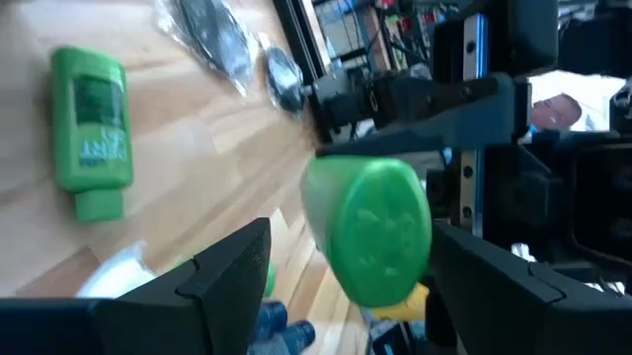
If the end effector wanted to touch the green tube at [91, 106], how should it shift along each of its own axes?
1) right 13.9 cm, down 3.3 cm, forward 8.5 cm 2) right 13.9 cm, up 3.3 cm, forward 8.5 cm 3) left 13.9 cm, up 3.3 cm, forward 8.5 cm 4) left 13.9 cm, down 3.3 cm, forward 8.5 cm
3) left 13.9 cm, up 3.3 cm, forward 8.5 cm
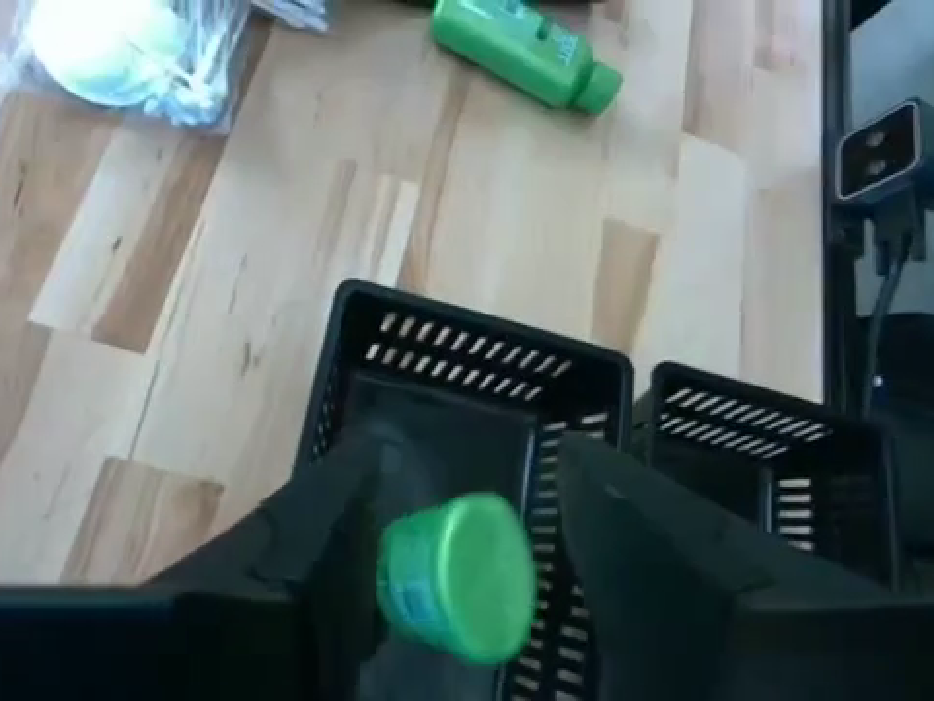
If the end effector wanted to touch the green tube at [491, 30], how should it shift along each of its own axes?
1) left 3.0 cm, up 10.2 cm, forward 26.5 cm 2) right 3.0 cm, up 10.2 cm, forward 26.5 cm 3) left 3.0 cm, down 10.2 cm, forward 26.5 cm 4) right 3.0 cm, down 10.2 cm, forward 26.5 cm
2) right 3.0 cm, up 10.2 cm, forward 26.5 cm
